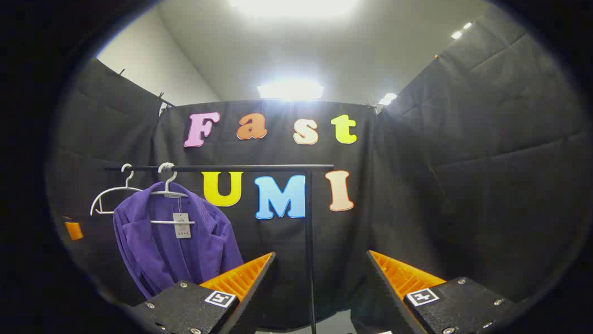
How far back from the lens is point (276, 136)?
1.268 m
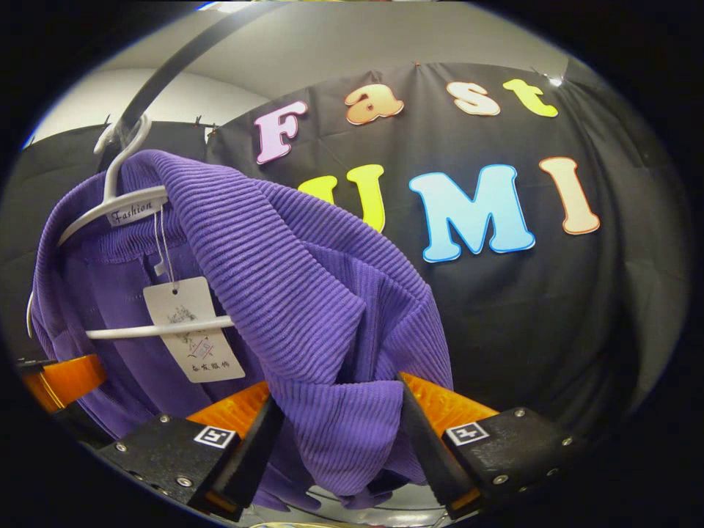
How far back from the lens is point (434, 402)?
0.083 m
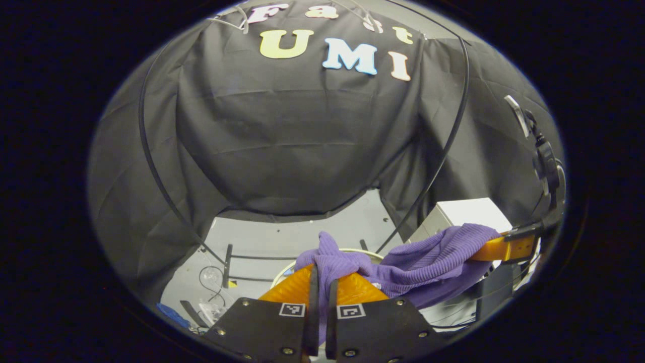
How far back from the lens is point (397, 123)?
0.859 m
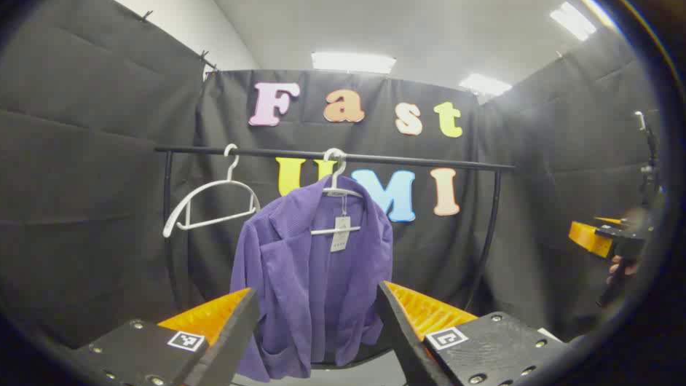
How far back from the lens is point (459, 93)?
1.237 m
